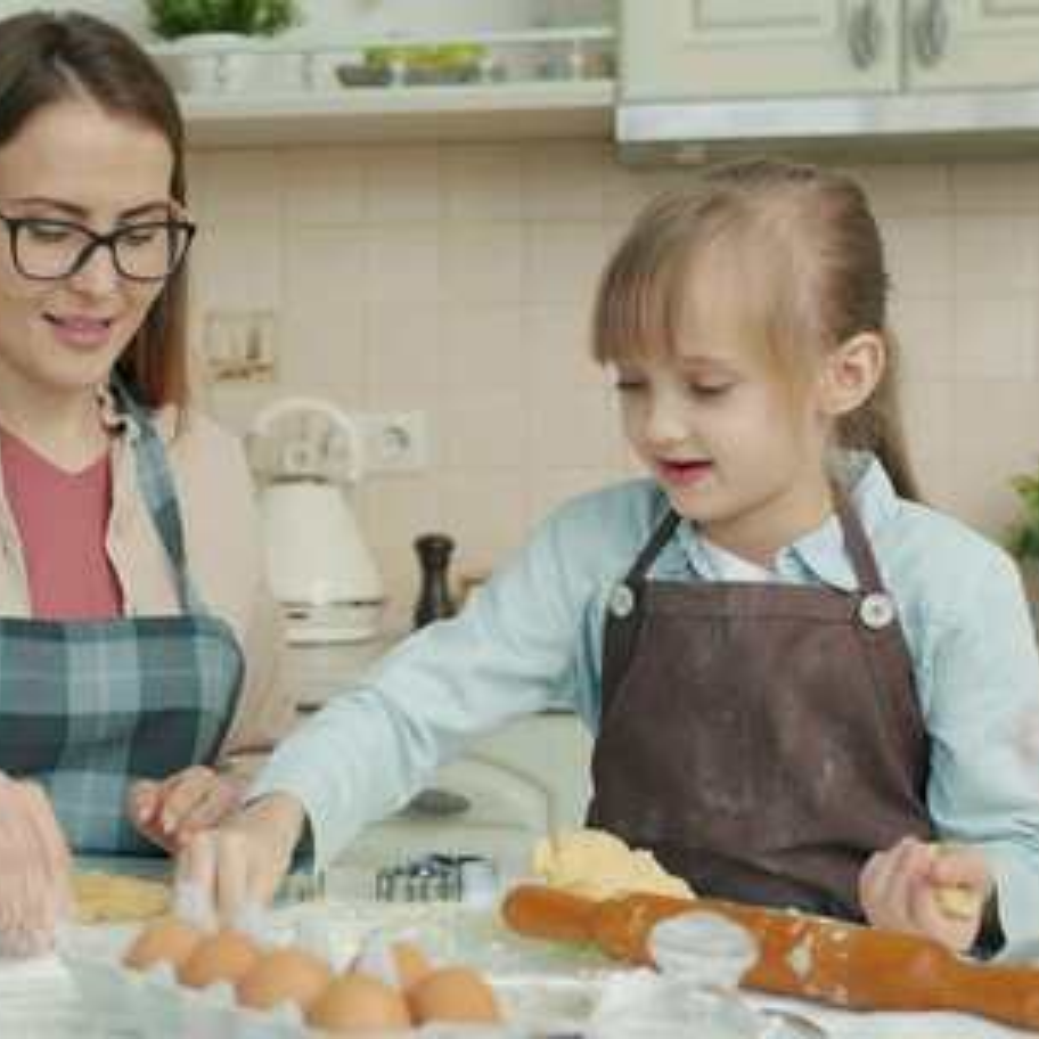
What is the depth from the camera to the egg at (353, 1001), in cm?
78.4
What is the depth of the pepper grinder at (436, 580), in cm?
255.9
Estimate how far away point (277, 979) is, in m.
0.808
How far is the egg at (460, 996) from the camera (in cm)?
79.8
